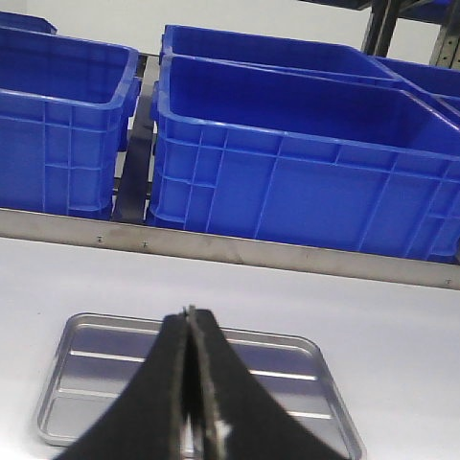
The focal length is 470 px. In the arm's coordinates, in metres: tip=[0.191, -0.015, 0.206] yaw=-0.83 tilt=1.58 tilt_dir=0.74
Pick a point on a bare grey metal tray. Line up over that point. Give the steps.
Bare grey metal tray: at (298, 359)
Where the gripper would land: below the image
Offset right in the image ≈ 0.127 m
Offset up in the image ≈ 0.268 m
Image right, in the arm's axes = (cos(yaw), sin(yaw)) = (cos(-0.83), sin(-0.83)) = (0.675, -0.738)
Image up, in the arm's axes = (-sin(yaw), cos(yaw)) = (0.738, 0.675)
Move = offset right × image right + offset up × image up = 0.127 × (0.675, -0.738) + 0.268 × (0.738, 0.675) = (0.284, 0.087) m
Goal = tip + move = (0.191, -0.015) + (0.284, 0.087) = (0.475, 0.072) m
Length of the move = √(0.284² + 0.087²) = 0.297 m
Lined up before the move (within 0.02 m)? 0.297 ≥ 0.02, so no
